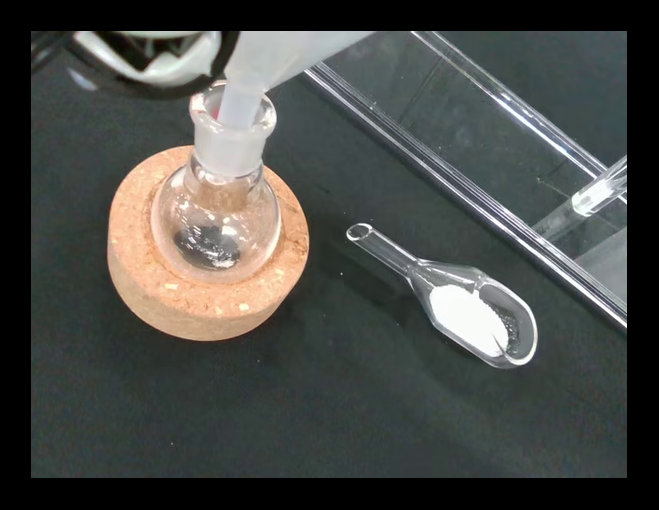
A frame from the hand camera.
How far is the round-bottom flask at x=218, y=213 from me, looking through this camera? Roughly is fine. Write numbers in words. eight inches
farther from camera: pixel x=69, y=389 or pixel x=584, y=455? pixel x=584, y=455
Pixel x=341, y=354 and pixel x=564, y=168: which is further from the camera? pixel x=564, y=168
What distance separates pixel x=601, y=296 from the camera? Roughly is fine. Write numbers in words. thirteen inches
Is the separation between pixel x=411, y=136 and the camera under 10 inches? nope
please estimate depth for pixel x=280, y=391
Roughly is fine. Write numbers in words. nine inches
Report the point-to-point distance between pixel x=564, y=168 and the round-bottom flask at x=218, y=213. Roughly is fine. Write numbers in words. ten inches
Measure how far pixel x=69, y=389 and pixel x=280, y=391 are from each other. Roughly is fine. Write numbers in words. three inches
